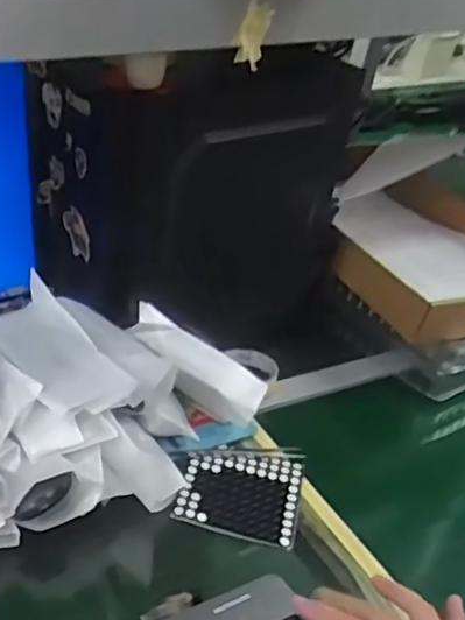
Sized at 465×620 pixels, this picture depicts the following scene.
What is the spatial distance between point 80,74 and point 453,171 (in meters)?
1.125

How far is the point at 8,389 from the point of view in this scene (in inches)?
18.73

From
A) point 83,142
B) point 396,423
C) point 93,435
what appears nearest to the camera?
point 93,435

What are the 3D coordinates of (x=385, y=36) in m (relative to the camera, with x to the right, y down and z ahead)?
(0.237, -0.440, 1.246)

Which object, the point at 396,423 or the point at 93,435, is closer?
the point at 93,435

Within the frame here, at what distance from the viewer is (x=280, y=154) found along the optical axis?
81.7 centimetres

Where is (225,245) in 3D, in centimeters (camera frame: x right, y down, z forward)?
(-1.4, -7.6, 87.4)

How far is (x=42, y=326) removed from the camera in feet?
1.738

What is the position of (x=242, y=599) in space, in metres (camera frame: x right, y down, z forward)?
(0.007, 0.207, 0.471)

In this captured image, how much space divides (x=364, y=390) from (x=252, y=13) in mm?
546

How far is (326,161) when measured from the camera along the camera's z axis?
818 mm

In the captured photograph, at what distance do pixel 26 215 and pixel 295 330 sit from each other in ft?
1.242

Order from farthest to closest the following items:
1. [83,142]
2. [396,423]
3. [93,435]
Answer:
1. [396,423]
2. [83,142]
3. [93,435]

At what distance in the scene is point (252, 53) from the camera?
58.5 cm

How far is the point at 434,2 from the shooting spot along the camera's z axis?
45.37 inches

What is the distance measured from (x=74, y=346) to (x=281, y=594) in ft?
0.790

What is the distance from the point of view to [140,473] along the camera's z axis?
52.7 cm

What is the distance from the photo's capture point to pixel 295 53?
762 millimetres

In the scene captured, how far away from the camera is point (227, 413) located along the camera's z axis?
621 millimetres

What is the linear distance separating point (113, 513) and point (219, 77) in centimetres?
45.6

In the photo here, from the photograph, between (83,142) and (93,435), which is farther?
(83,142)

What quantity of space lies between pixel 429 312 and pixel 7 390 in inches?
20.59
